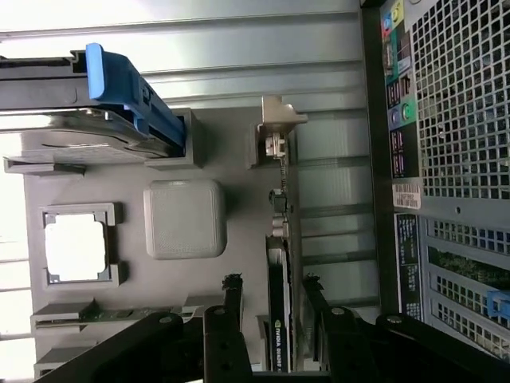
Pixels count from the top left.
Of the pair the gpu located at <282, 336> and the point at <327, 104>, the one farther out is the point at <327, 104>.
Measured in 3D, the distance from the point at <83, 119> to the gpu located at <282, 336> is 15.0 cm.
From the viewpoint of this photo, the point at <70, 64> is 9.8 cm away.
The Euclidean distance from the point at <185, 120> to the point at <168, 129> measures 4.1 cm.
